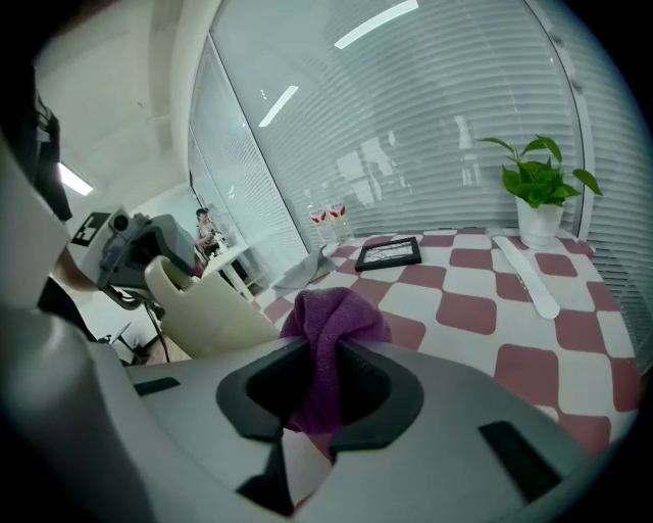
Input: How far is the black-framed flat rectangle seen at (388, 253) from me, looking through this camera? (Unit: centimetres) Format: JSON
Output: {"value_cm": 36.7}
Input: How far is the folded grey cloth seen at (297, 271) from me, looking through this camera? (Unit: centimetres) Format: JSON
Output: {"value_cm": 47.9}
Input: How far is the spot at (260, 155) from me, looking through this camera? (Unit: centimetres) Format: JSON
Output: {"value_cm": 68.8}
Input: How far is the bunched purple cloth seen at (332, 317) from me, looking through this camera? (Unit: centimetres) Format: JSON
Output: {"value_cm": 10.3}
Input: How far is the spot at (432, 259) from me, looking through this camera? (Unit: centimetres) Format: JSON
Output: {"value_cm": 29.0}
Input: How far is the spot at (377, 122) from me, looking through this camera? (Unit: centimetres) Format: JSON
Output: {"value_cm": 34.0}
